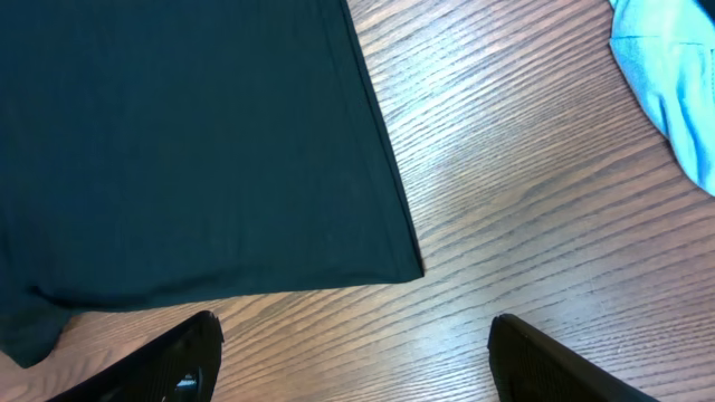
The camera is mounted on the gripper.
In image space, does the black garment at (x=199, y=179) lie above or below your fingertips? above
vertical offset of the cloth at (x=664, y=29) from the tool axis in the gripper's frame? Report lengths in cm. up 7.4
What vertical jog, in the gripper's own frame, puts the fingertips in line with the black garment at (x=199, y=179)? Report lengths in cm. down 5.2
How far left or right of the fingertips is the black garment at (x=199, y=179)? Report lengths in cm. left 14.6
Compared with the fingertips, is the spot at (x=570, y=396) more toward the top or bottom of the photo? bottom
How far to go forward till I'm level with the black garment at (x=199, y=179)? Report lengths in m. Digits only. 0.242
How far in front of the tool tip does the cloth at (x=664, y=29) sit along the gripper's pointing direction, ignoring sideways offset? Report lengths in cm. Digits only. 15.1
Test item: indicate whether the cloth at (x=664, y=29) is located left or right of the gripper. right
